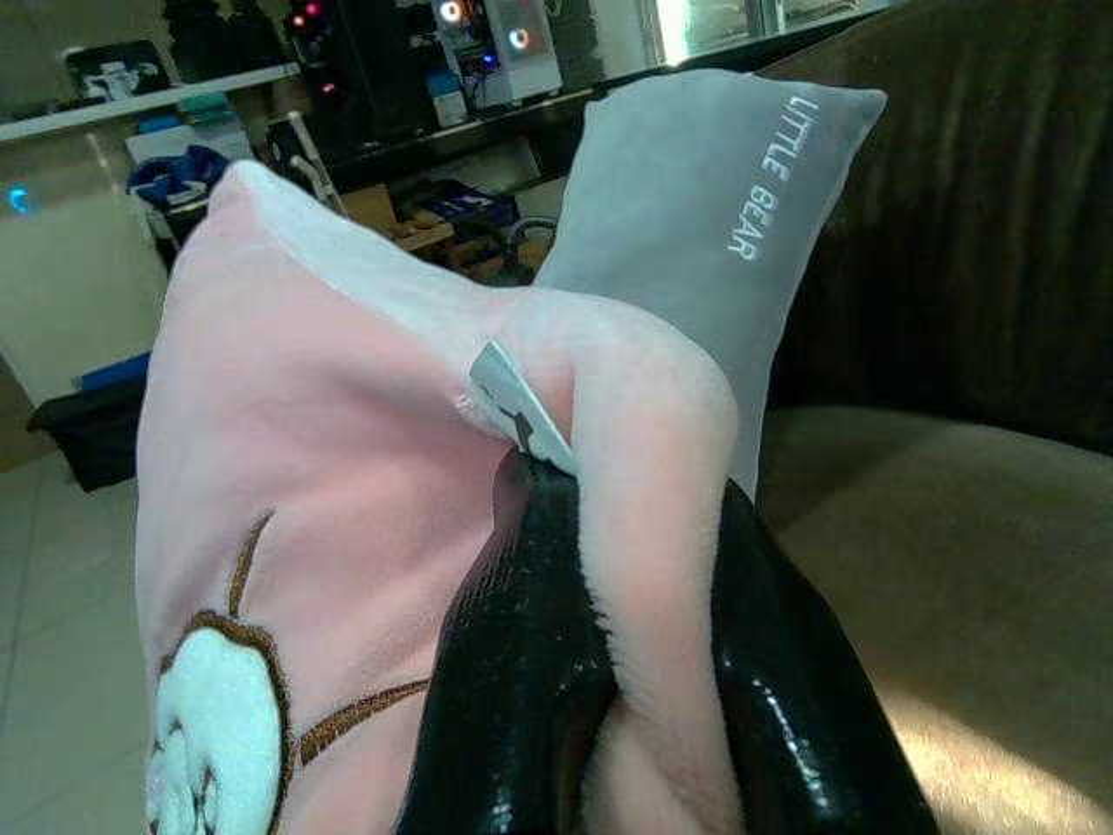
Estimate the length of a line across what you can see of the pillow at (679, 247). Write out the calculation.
Real span ≈ 20.0 cm
Opposite edges: (563, 209), (797, 287)
Span in the image = √((797 - 563)² + (287 - 209)²) = 247 px
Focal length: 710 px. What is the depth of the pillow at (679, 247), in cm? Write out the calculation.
Depth = focal length × real span / span in the image = 710 × 20.0 / 247 = 57.5 cm
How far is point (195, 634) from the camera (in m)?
0.126
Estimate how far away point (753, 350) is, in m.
0.507
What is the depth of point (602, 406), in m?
0.068
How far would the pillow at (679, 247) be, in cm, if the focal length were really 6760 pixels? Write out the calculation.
Depth = focal length × real span / span in the image = 6760 × 20.0 / 247 = 547.4 cm
